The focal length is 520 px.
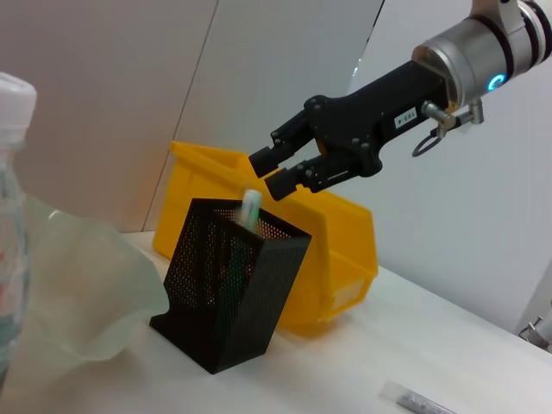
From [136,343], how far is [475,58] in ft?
1.025

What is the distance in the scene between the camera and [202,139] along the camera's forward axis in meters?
0.632

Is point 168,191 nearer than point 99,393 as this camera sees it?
No

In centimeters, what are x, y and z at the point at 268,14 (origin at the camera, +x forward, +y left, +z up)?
(63.5, 0.2, 23.4)

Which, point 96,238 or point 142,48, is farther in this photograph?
point 142,48

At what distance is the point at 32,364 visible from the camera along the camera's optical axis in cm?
32.3

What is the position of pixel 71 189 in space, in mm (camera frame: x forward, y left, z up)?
(500, 188, 19)

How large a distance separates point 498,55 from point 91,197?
38.4 centimetres

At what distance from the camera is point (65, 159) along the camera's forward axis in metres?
0.481

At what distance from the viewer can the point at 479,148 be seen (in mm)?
833

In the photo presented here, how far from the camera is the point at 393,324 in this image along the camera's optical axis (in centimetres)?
63.0

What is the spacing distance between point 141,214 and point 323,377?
0.928ft

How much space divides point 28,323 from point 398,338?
39.2 cm

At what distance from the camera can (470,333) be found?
0.708 m

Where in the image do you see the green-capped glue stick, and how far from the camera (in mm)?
[249, 210], 426 mm

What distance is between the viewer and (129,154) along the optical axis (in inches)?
21.43

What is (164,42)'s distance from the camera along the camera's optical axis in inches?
20.36

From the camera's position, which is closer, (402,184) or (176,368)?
(176,368)
